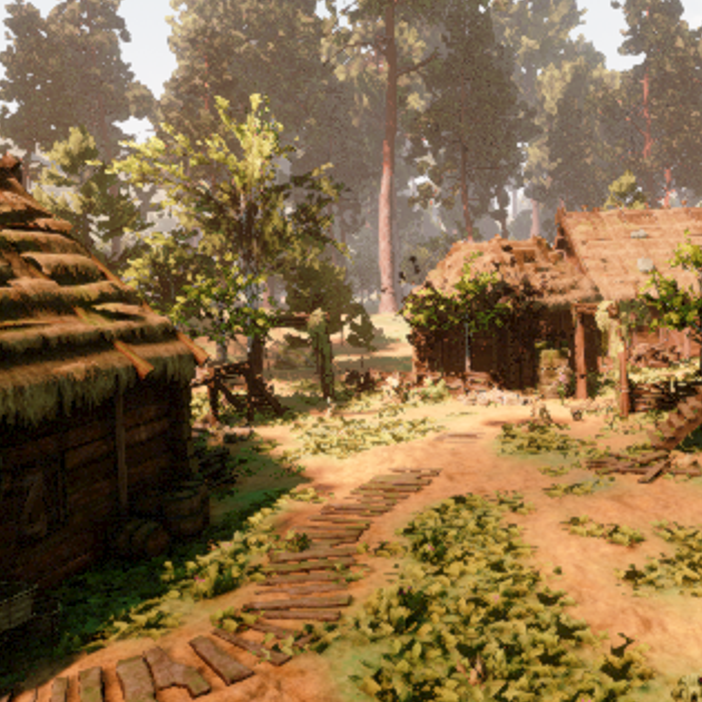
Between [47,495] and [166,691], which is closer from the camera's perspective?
[166,691]

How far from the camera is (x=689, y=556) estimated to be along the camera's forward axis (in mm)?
11813

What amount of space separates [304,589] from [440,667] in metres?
2.94

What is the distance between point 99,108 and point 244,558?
2615 inches

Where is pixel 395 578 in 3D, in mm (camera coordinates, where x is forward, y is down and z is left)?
(11845, 3586, -819)

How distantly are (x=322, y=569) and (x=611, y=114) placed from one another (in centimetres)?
7200

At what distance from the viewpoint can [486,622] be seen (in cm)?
1033

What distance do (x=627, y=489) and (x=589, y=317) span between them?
1860 centimetres

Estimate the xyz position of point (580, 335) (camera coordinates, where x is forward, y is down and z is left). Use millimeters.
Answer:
(25240, -577, -8519)

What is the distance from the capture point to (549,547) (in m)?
12.5

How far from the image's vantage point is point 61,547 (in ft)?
43.7

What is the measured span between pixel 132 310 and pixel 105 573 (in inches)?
197

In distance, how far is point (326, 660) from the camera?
973cm

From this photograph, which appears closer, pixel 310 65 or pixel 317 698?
pixel 317 698

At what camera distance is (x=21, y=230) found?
15.8 metres

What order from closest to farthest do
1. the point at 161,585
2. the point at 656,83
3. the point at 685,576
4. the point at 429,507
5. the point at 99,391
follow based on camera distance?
the point at 685,576, the point at 161,585, the point at 99,391, the point at 429,507, the point at 656,83

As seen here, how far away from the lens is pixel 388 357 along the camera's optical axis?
156 ft

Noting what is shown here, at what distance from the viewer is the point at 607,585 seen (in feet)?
36.5

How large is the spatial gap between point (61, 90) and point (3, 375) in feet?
189

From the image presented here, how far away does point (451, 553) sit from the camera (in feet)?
40.8

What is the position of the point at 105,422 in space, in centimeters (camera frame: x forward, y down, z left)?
(1437, 122, 430)

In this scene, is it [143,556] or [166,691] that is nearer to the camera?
[166,691]

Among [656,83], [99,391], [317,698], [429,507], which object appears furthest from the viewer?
[656,83]
